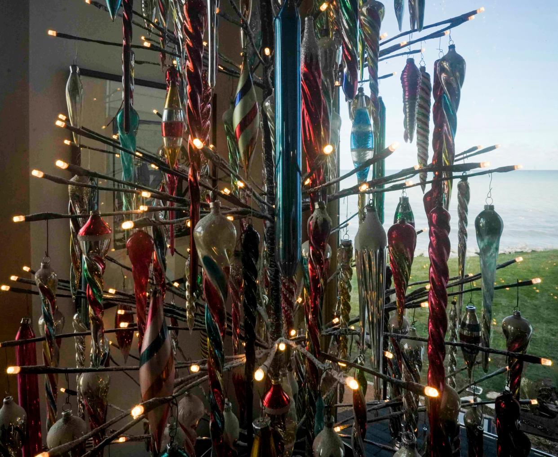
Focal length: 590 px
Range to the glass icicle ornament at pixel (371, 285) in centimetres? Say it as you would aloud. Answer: Forty-four centimetres.
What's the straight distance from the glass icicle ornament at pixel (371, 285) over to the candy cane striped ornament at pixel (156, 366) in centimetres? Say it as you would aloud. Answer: Seventeen centimetres.
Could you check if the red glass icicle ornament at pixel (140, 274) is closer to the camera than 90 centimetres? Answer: Yes.
